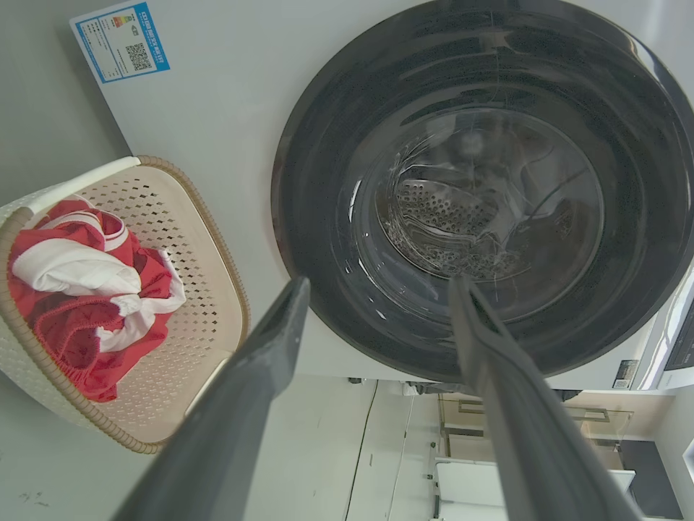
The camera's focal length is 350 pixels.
**Question:** Does the camera see point (250, 158) at a greater distance than point (359, 19)?
**Answer:** Yes

**Question:** Is point (80, 105) further away from the camera than point (97, 400)?
**Answer:** Yes

**Question:** If I'm looking through this camera, how far away is point (240, 91) (m)? Just the number.
**Answer:** 0.412

**Question:** distance from camera to point (215, 114) (m)? Just the number.
**Answer:** 0.432

**Question:** need distance point (80, 105) to point (240, 91)
In m, please. Just the number.
**Answer:** 0.223

